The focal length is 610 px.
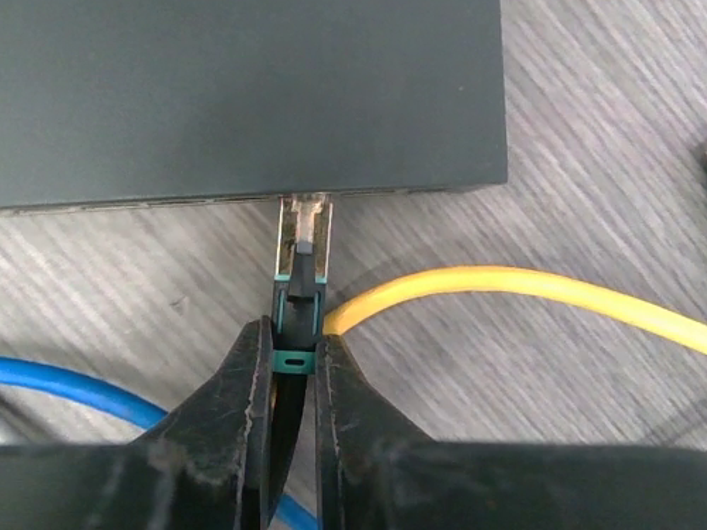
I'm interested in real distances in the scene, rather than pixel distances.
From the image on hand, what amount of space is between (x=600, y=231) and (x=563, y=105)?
1.37 inches

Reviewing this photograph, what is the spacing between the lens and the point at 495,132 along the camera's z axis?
0.14 m

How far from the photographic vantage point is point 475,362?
0.534ft

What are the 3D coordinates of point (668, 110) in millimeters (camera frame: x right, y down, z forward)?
(84, -42, 171)

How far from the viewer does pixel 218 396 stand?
3.83 inches

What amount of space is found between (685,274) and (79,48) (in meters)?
0.16

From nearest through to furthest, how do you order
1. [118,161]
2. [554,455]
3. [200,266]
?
[554,455], [118,161], [200,266]

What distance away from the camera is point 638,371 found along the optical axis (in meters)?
0.17

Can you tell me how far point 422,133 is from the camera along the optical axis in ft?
0.43

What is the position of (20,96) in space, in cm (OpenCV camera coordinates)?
(-6.6, -3.4, 11.7)

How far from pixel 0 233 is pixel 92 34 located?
5.4cm

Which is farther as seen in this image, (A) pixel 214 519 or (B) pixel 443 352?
(B) pixel 443 352

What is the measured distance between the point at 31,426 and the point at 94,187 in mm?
64

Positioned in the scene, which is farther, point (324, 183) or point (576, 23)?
point (576, 23)

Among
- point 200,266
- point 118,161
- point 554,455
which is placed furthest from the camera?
point 200,266

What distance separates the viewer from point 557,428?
16.8 cm

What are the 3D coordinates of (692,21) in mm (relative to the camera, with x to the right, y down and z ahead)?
(91, -66, 172)

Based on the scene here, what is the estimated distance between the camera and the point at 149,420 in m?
0.14

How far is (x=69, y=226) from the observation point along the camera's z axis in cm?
14.2

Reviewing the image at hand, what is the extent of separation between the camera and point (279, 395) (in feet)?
0.44

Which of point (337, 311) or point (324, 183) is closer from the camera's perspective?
point (324, 183)

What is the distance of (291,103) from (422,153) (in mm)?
29

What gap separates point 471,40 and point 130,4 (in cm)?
7.1
